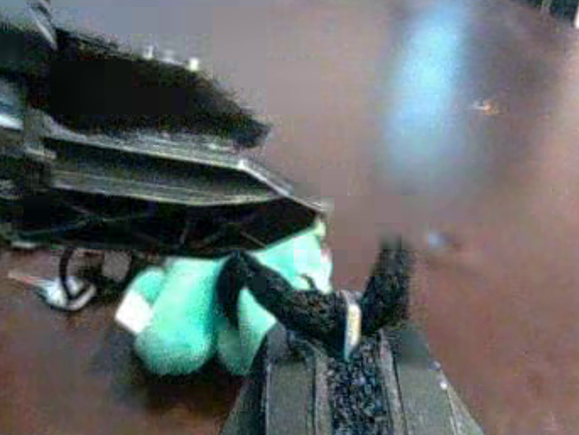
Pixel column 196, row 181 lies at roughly 0.161 m from the camera.
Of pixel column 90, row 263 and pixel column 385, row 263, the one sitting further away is pixel column 90, row 263.
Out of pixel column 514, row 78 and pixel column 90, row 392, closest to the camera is pixel column 90, row 392.
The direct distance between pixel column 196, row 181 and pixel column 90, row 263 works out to 0.183 m.
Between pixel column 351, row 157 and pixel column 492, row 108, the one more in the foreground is pixel column 351, row 157.
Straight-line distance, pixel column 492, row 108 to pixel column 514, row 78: 0.091 m.
